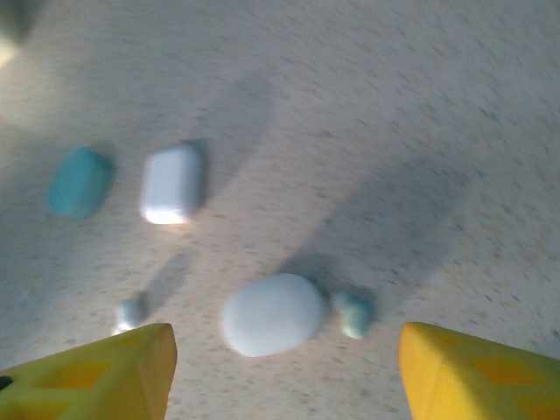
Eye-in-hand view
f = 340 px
Which one would leave more free room on a small plate if set down on it, the closed white rounded-rectangular case near 172,182 or the single light-blue bud?
Answer: the single light-blue bud
Photographed from the same distance, which would take up more pixels in the image, the single light-blue bud or the closed white rounded-rectangular case near 172,182?
Answer: the closed white rounded-rectangular case
